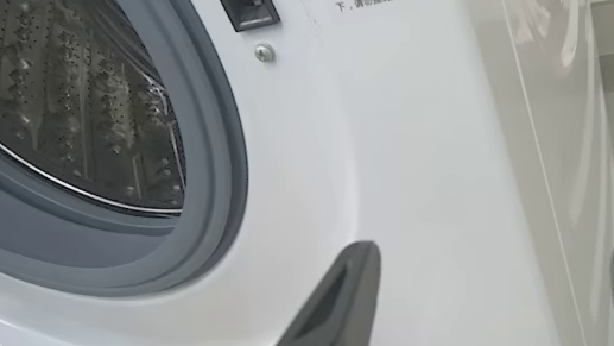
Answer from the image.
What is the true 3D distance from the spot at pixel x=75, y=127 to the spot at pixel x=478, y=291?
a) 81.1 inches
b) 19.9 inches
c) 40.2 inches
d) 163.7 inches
b
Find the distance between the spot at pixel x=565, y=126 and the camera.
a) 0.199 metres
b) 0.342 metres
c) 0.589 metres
b
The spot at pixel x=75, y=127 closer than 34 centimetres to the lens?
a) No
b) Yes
a
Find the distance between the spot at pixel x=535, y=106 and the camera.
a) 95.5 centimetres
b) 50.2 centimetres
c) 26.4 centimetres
c
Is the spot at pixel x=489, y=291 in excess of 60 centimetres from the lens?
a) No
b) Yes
a
